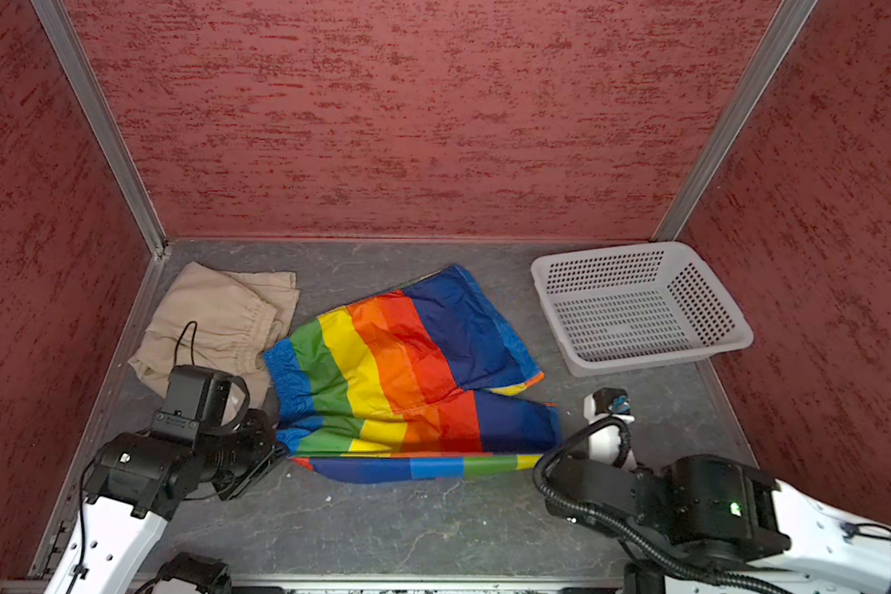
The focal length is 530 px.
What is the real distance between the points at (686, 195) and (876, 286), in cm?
46.5
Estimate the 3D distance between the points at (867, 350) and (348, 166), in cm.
90.8
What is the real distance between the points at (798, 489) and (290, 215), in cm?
102.4
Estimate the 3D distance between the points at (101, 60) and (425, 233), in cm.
73.3
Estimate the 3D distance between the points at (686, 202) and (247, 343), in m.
0.984
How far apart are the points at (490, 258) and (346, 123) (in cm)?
45.1
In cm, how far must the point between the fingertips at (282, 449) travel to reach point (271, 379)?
25.0
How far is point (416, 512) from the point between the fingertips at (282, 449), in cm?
26.3
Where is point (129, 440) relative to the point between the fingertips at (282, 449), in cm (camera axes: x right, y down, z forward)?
-9.8, -8.1, -24.0
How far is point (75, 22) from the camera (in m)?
0.889
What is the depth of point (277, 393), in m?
0.951
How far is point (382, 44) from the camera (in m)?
0.901
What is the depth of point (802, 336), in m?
0.859
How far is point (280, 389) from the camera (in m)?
0.957
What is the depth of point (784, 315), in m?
0.899
